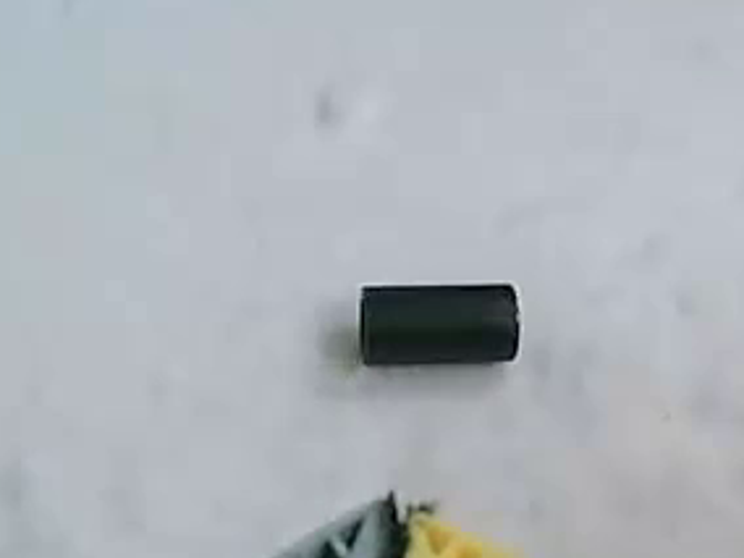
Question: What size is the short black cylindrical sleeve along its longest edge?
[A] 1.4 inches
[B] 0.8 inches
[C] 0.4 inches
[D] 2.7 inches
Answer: [A]

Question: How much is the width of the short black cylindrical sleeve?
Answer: 0.7 inches

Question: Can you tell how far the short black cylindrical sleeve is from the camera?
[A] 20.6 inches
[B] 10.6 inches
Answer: [B]

